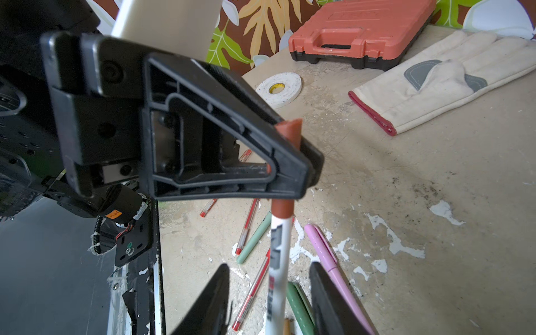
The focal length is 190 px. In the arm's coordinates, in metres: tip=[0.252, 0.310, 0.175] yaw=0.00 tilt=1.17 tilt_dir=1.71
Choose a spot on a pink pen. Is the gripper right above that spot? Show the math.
Pink pen: at (328, 260)
Going straight down, the gripper lands at: (268, 274)
Gap right in the picture ≈ 0.027 m
Gap up in the picture ≈ 0.043 m
Picture right, in the arm's axes = (cos(yaw), sin(yaw)) = (cos(0.00), sin(0.00)) = (1.000, 0.000)
Picture up, in the arm's axes = (-sin(yaw), cos(yaw)) = (0.000, 1.000)
Move = gap right · picture right + gap up · picture up = 0.027 · (1.000, 0.000) + 0.043 · (0.000, 1.000) = (0.027, 0.043) m
Target = tip + move = (0.252, 0.310) + (0.027, 0.043) = (0.279, 0.353) m
Length of the move = √(0.027² + 0.043²) = 0.051 m
Lined up (within 0.02 m)? 0.051 ≥ 0.02, so no
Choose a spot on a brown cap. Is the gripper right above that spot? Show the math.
Brown cap: at (289, 128)
Going straight down, the gripper lands at: (268, 274)
Gap right in the picture ≈ 0.025 m
Gap up in the picture ≈ 0.041 m
Picture right, in the arm's axes = (cos(yaw), sin(yaw)) = (cos(0.00), sin(0.00)) = (1.000, 0.000)
Picture up, in the arm's axes = (-sin(yaw), cos(yaw)) = (0.000, 1.000)
Move = gap right · picture right + gap up · picture up = 0.025 · (1.000, 0.000) + 0.041 · (0.000, 1.000) = (0.025, 0.041) m
Target = tip + move = (0.252, 0.310) + (0.025, 0.041) = (0.277, 0.351) m
Length of the move = √(0.025² + 0.041²) = 0.048 m
Lined up (within 0.02 m)? 0.048 ≥ 0.02, so no
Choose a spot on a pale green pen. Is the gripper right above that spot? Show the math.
Pale green pen: at (265, 225)
Going straight down, the gripper lands at: (268, 274)
Gap right in the picture ≈ -0.055 m
Gap up in the picture ≈ 0.095 m
Picture right, in the arm's axes = (cos(yaw), sin(yaw)) = (cos(0.00), sin(0.00)) = (1.000, 0.000)
Picture up, in the arm's axes = (-sin(yaw), cos(yaw)) = (0.000, 1.000)
Move = gap right · picture right + gap up · picture up = -0.055 · (1.000, 0.000) + 0.095 · (0.000, 1.000) = (-0.055, 0.095) m
Target = tip + move = (0.252, 0.310) + (-0.055, 0.095) = (0.197, 0.405) m
Length of the move = √((-0.055)² + 0.095²) = 0.110 m
Lined up (within 0.02 m)? 0.110 ≥ 0.02, so no
